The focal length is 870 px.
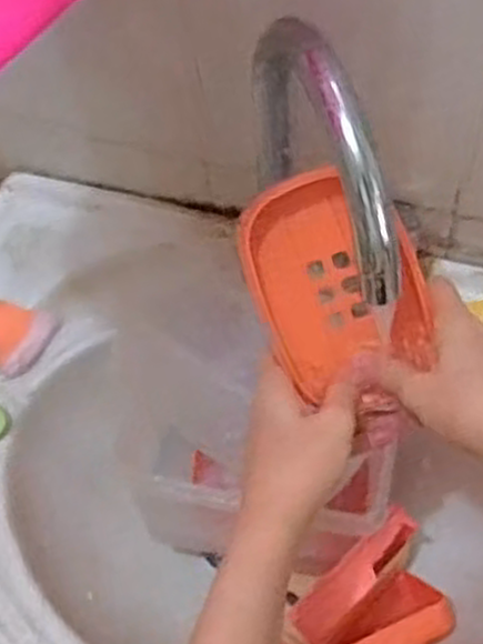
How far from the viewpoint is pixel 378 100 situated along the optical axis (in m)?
0.580

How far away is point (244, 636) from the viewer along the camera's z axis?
1.302 ft

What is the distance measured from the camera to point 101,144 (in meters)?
0.733

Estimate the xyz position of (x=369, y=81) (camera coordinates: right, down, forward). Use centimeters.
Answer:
(8.5, -15.8, 56.8)

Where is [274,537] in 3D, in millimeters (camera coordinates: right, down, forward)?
(17, 105, 424)

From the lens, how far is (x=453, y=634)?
620mm

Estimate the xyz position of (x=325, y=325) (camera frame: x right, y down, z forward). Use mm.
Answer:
(51, 2, 514)

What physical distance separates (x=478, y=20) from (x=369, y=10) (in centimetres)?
6.5

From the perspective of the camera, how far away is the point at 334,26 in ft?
1.767

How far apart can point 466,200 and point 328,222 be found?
0.579ft

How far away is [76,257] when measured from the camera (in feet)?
2.500

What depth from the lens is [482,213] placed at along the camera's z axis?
2.089 feet

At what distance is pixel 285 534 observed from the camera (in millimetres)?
428

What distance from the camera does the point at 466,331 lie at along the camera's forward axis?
47.0cm

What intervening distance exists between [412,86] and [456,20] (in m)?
0.062
